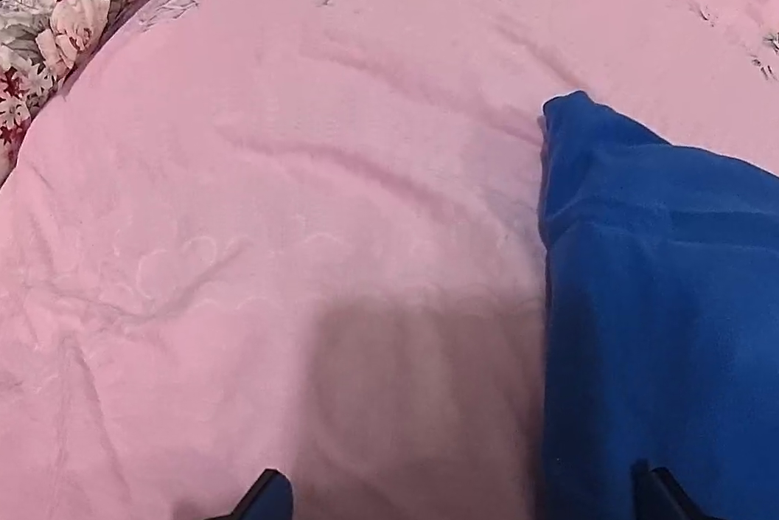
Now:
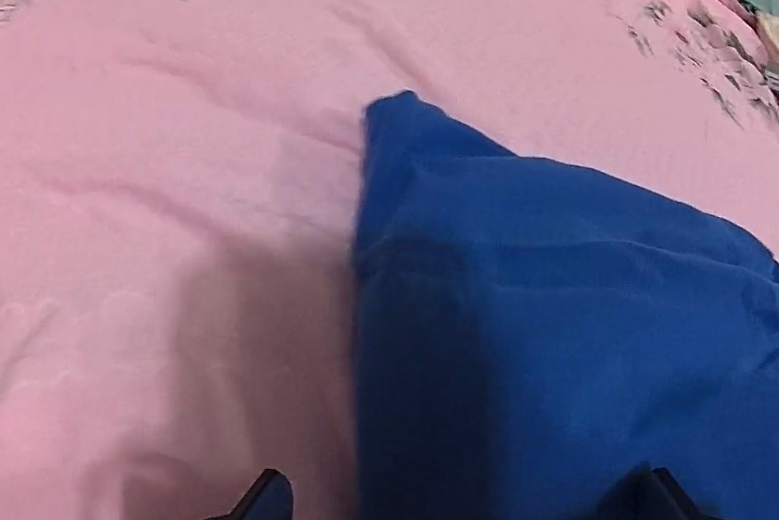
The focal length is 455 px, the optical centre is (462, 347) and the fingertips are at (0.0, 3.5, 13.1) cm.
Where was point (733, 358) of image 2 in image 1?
out of view
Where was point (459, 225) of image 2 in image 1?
[639, 193]
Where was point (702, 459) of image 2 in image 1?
out of view
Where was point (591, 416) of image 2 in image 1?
[756, 352]
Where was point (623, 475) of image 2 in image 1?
out of view
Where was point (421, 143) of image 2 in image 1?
[596, 134]
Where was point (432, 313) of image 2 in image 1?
[625, 253]
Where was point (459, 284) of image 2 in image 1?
[645, 238]
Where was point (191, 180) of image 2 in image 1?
[388, 151]
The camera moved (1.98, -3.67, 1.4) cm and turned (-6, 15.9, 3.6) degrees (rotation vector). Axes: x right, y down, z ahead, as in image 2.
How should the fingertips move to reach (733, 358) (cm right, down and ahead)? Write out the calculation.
Same point in image 1: out of view, so can't triangulate
Estimated depth ~ 13.1 cm
Right of the camera ~ 9.0 cm
Down from the camera ~ 0.4 cm
From the fingertips = (right, down, depth) - fingertips = (9.0, 0.4, 13.1) - (0.0, 3.5, 13.1) = (9.0, -3.1, 0.0) cm
Between the fingers? no
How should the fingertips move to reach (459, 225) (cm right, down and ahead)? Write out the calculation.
Same point in image 1: (639, 193)
Lens distortion: too large to triangulate
Estimated depth ~ 14.2 cm
Right of the camera = (x - centre x) * depth / focal length = (459 - 462) * 14.2 / 455 = -0.1 cm
Down from the camera = (y - centre y) * depth / focal length = (225 - 347) * 14.2 / 455 = -3.8 cm
From the fingertips = (right, down, depth) - fingertips = (-0.1, -3.8, 14.2) - (0.0, 3.5, 13.1) = (-0.1, -7.3, 1.1) cm
Between the fingers? no
